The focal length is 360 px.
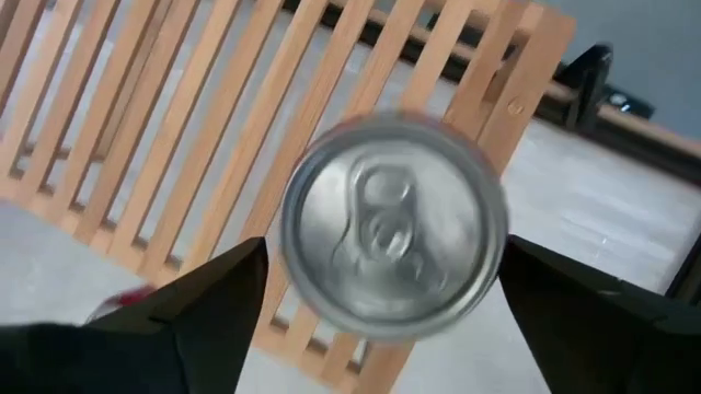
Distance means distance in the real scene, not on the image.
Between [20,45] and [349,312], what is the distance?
0.307 meters

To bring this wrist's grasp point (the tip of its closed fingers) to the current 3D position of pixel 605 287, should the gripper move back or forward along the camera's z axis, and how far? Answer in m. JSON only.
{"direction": "back", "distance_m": 0.036}

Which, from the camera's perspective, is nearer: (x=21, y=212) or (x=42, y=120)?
(x=42, y=120)

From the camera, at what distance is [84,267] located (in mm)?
440

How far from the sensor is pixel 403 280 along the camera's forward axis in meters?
0.094

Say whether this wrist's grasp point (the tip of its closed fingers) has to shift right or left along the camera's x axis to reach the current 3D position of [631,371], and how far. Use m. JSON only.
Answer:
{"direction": "right", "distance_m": 0.039}

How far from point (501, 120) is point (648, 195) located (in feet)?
0.811

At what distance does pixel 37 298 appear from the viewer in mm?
452

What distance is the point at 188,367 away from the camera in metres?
0.063

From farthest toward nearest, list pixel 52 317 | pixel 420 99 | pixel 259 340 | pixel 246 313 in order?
pixel 52 317 → pixel 259 340 → pixel 420 99 → pixel 246 313

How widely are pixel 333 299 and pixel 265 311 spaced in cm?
13.9

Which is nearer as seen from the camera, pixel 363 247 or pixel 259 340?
pixel 363 247

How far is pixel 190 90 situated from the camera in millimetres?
225

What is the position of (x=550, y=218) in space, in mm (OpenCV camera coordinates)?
(197, 21, 347)

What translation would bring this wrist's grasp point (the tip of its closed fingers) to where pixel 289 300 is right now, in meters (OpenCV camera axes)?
(-0.048, 0.047, 0.115)

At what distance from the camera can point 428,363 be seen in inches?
14.58

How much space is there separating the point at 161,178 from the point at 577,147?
0.362 meters

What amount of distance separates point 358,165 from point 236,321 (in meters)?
0.048

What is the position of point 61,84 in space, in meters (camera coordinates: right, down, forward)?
(-0.197, -0.077, 0.240)

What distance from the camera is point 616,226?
336mm

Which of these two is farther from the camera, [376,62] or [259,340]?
[259,340]

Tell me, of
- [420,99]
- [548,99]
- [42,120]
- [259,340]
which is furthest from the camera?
[548,99]

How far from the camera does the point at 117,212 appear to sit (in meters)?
0.245

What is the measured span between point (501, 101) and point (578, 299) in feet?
0.468

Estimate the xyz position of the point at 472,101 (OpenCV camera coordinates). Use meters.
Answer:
(0.067, -0.053, 0.194)

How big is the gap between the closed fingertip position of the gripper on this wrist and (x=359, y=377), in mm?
135

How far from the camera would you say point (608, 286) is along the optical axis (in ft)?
0.241
